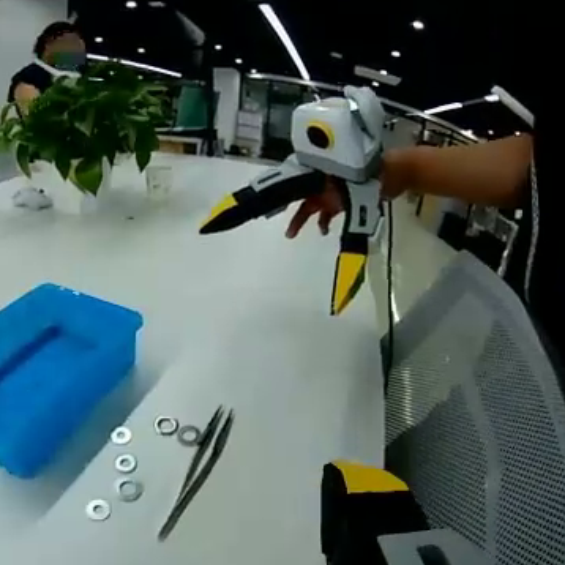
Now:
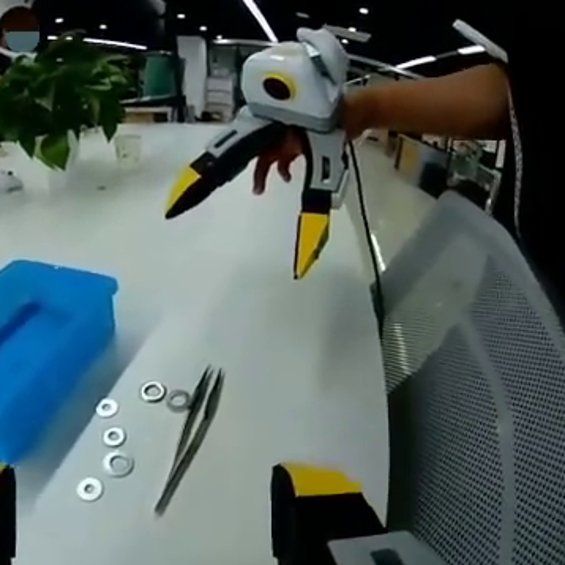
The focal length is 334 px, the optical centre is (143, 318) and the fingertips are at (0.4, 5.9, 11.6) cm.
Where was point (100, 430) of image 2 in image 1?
[113, 455]
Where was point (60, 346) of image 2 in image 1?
[81, 372]
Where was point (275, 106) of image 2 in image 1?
[316, 154]
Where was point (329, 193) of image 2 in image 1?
[366, 236]
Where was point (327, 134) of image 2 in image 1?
[363, 185]
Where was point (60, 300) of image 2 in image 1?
[85, 328]
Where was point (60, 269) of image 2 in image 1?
[88, 297]
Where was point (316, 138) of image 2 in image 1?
[354, 188]
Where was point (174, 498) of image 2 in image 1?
[178, 525]
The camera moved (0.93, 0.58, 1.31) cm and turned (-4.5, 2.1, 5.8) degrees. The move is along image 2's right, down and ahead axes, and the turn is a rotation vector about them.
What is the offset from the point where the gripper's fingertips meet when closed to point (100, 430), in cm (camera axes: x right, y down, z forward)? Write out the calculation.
Same point in image 1: (113, 455)
Lens distortion: too large to triangulate
Estimated depth ≈ 22.3 cm
Right of the camera ≈ -3.0 cm
Down from the camera ≈ 7.8 cm
From the fingertips = (right, down, depth) − fingertips = (-3.0, 7.8, 22.3) − (0.4, 5.9, 11.6) = (-3.4, 1.9, 10.7) cm
Between the fingers? no
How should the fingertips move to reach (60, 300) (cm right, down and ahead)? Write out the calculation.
Same point in image 1: (85, 328)
Lens distortion: too large to triangulate
Estimated depth ≈ 31.2 cm
Right of the camera = (x − centre x) × depth / focal length = (60 − 143) × 31.2 / 334 = -7.8 cm
Down from the camera = (y − centre y) × depth / focal length = (300 − 318) × 31.2 / 334 = -1.7 cm
From the fingertips = (right, down, depth) − fingertips = (-7.8, -1.7, 31.2) − (0.4, 5.9, 11.6) = (-8.2, -7.6, 19.6) cm
Between the fingers? no
